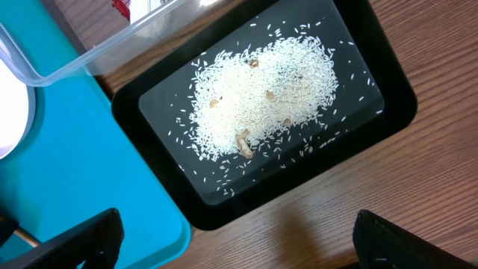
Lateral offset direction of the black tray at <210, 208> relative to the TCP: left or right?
Looks like left.

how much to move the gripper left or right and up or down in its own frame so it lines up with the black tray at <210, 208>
It's 1.4 inches to the left and 5.8 inches down.

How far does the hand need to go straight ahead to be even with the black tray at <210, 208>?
Estimated 6.8 inches.

